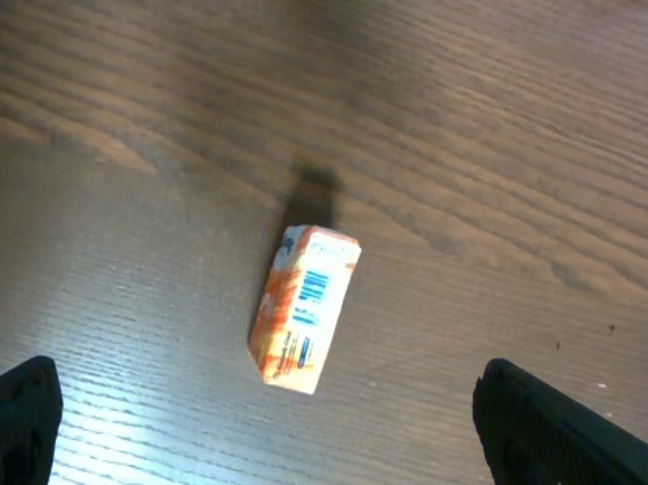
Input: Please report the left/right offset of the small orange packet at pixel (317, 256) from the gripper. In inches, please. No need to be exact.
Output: It's 1 in to the right.
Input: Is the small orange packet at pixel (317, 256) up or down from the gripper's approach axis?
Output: Go down.
